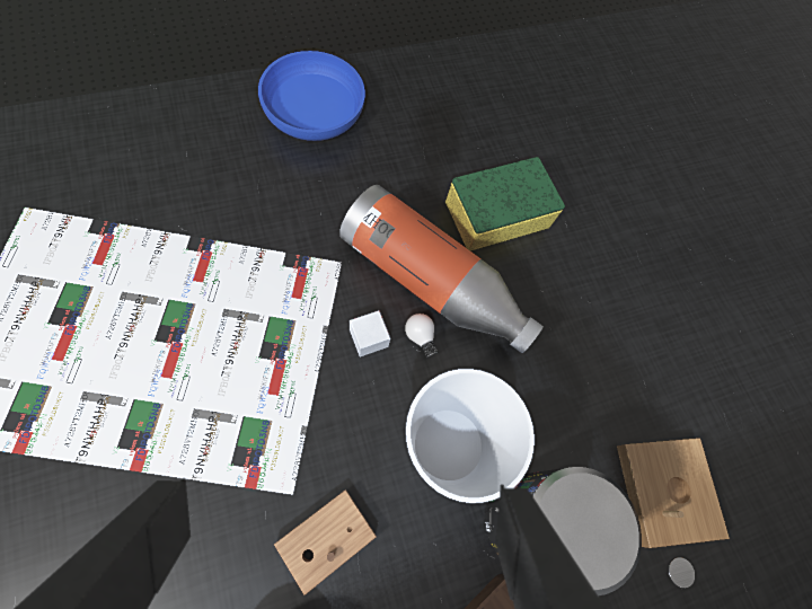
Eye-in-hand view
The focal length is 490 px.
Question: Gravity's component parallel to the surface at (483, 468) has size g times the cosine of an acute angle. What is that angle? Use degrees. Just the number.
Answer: 10

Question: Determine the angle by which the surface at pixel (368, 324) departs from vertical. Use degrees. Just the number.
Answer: 90

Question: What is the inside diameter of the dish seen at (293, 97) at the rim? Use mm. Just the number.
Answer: 102

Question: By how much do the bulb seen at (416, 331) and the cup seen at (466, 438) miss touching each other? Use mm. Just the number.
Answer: 41

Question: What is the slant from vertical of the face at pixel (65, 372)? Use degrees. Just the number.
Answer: 90

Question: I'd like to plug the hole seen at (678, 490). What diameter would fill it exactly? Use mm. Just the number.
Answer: 21

